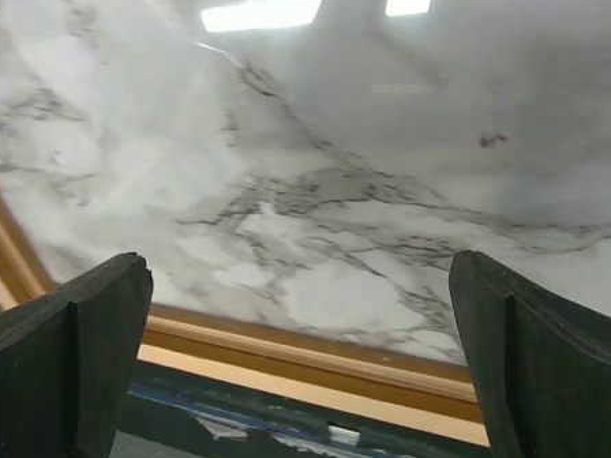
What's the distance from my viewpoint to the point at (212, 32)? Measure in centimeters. Approximately 15.3 cm
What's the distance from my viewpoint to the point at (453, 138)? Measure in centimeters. Approximately 14.7 cm
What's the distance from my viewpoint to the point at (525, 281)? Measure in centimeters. Approximately 11.5 cm
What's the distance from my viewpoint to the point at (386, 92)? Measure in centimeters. Approximately 14.5 cm
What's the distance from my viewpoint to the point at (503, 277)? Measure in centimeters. Approximately 11.8 cm
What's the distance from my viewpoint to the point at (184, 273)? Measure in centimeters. Approximately 23.9 cm
